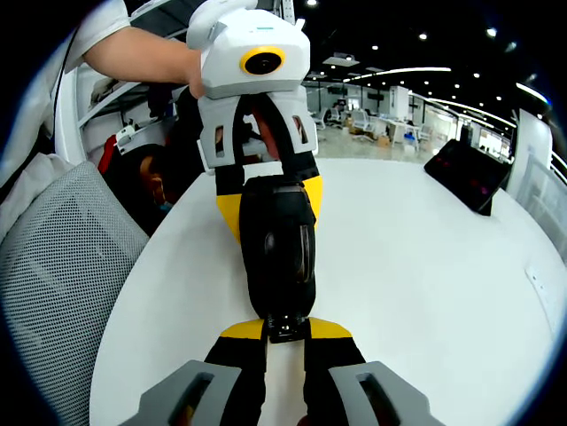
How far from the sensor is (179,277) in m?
0.166

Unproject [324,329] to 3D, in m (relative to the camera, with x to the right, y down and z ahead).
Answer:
(0.020, 0.055, 0.088)

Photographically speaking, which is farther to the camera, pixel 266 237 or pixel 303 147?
pixel 303 147

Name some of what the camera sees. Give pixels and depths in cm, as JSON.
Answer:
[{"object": "tape measure", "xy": [277, 248], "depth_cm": 10.6}]

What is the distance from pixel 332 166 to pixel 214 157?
317 mm

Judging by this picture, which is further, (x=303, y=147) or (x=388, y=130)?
(x=388, y=130)

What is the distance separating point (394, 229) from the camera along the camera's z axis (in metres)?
0.208

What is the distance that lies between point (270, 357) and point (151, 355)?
0.101 metres

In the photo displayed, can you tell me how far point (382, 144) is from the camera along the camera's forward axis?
344.9cm

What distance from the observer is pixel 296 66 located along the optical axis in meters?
0.101

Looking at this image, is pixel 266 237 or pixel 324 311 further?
pixel 324 311

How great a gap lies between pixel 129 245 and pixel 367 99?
613.6 centimetres

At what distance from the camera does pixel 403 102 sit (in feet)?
11.945

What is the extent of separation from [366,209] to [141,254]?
0.316 meters

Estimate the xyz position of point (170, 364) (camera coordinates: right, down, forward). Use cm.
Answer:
(-8.8, 10.5, 9.2)

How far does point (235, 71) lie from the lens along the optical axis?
0.310 feet

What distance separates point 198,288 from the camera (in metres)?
0.155

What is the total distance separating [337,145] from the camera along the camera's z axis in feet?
10.852
